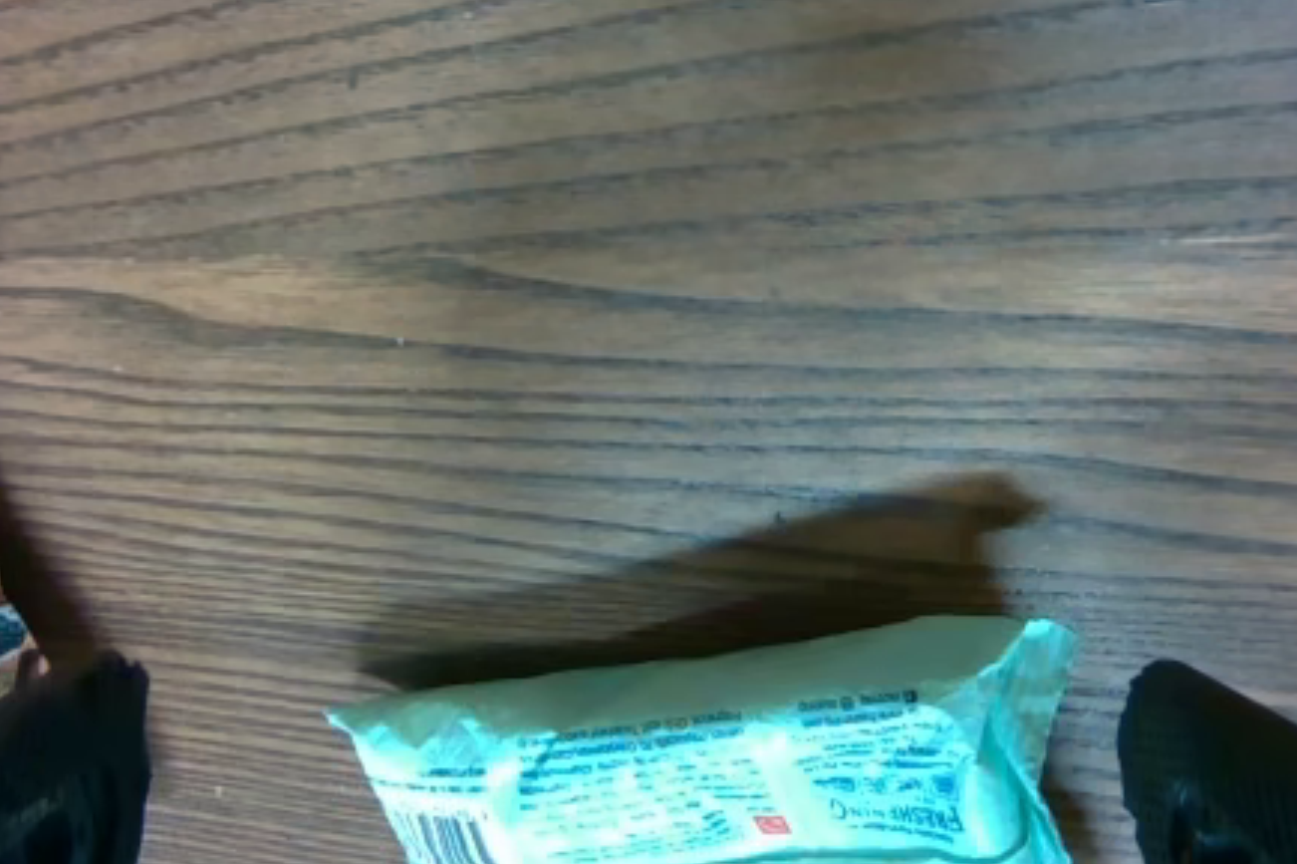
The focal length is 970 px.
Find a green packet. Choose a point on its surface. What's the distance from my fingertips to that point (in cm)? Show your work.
Where the fingertips would meet: at (655, 708), depth ≈ 9.5 cm
Green packet: at (808, 769), depth ≈ 14.0 cm
Ahead = object depth − fingertip depth = 14.0 − 9.5 = 4.5 cm
Right of the fingertips ≈ 2.2 cm
Down from the fingertips ≈ 2.6 cm
Total distance = √(ahead² + right² + down²) = √(4.5² + 2.2² + 2.6²) = 5.6 cm
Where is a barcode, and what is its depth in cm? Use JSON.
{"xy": [443, 838], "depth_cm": 16.1}
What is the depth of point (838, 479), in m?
0.152
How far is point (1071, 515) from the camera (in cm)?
14.6
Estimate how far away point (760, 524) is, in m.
0.158
